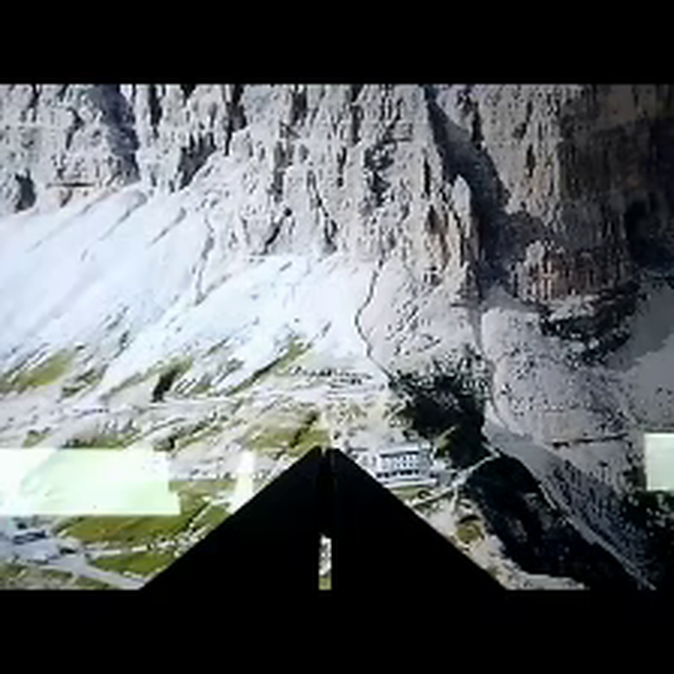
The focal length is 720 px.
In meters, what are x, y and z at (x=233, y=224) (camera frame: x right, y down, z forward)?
(-0.047, -0.075, 0.432)

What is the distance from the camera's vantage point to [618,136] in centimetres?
46.7

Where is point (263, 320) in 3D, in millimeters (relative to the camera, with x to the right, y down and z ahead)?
(-30, -18, 435)

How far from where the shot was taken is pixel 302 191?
0.437 meters

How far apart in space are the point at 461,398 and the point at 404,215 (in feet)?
0.394

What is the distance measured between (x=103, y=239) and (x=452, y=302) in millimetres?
214

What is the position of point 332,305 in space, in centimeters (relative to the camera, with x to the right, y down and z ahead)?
(1.2, -2.7, 44.1)

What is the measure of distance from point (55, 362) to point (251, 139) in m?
0.174

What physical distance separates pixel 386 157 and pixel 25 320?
23.5 cm

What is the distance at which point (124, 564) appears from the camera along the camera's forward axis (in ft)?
1.400

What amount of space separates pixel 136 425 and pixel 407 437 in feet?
0.541

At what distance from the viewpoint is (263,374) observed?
43.6 cm

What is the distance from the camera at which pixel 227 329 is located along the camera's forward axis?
0.432 meters

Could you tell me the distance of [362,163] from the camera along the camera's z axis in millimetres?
443

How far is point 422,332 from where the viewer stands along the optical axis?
0.450 metres

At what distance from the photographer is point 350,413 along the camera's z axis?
0.445 metres

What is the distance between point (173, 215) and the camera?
16.79 inches

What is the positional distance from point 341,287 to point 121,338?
134 millimetres
